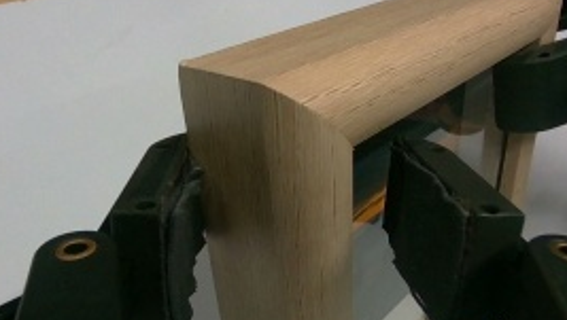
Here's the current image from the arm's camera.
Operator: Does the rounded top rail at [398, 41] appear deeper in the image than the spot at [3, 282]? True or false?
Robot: False.
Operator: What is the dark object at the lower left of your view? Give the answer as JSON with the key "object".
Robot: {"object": "gripper finger"}
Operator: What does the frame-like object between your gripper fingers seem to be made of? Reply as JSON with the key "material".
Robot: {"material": "wood"}
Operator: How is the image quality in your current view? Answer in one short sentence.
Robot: The picture is a little soft and grainy, but the nearby objects are still clear enough to make out.
